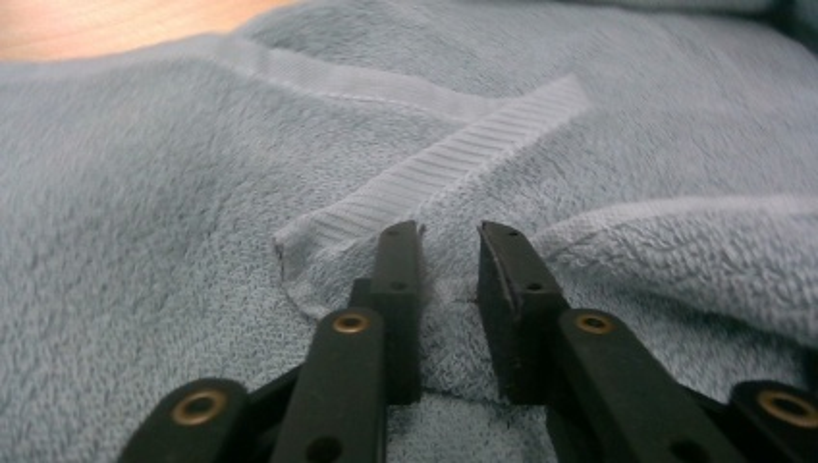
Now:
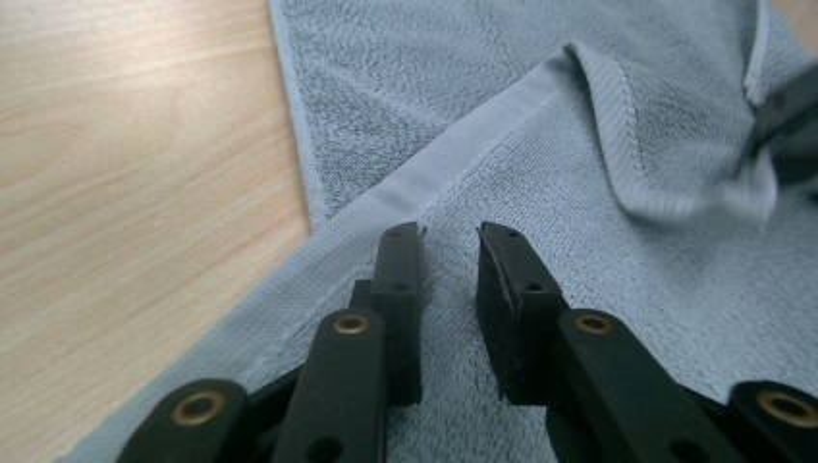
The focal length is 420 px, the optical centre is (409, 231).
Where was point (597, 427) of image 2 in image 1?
on the gripper
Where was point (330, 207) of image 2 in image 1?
hidden
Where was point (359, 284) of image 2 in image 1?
on the gripper
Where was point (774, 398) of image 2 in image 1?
on the gripper
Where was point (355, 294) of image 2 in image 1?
on the gripper
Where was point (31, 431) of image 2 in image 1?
out of view
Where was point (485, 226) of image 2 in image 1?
on the gripper
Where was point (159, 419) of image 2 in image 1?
on the gripper
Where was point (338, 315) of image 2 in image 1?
on the gripper
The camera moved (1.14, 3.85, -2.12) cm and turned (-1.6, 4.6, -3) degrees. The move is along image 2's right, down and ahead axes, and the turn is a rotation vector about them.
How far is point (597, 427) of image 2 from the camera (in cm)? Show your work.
In image 1: it moves with the camera, so can't triangulate
Depth by eye ≈ 5.5 cm
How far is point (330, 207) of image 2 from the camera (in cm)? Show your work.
In image 1: hidden, so can't triangulate
Depth by eye ≈ 11.4 cm
